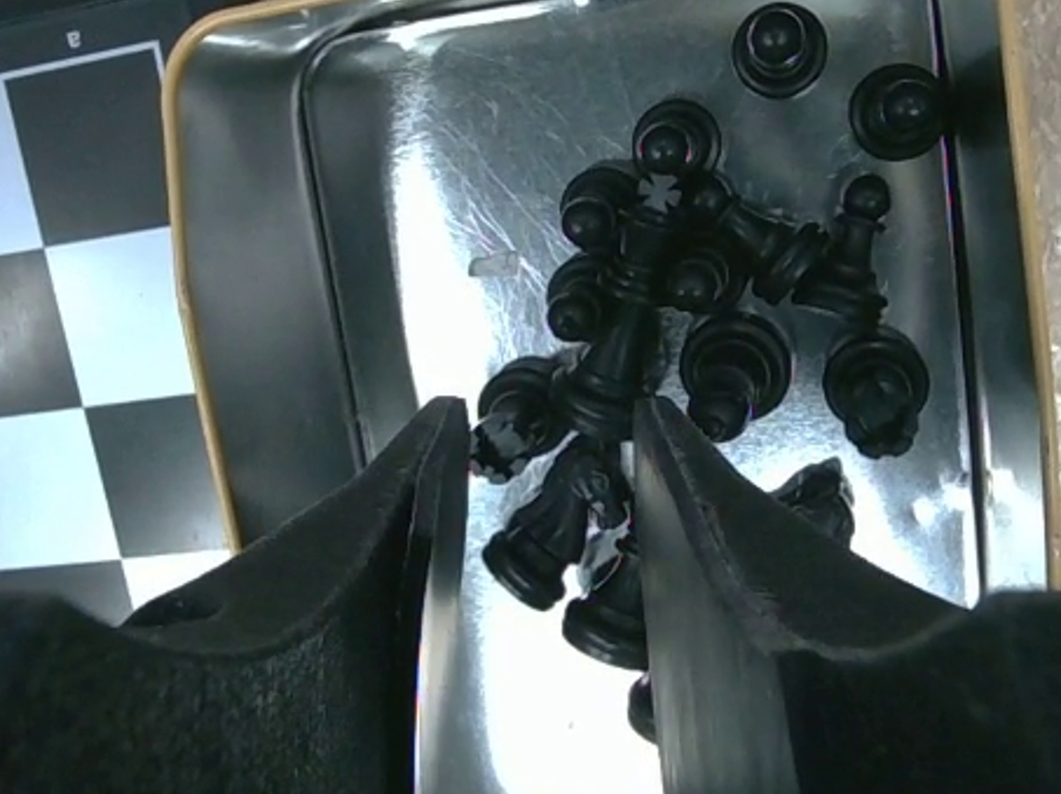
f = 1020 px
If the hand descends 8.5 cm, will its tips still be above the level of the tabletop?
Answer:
No
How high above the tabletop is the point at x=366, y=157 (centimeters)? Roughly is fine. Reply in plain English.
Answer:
Its height is 0 cm.
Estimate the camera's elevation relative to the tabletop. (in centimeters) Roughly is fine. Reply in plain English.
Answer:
The camera is at 18 cm.
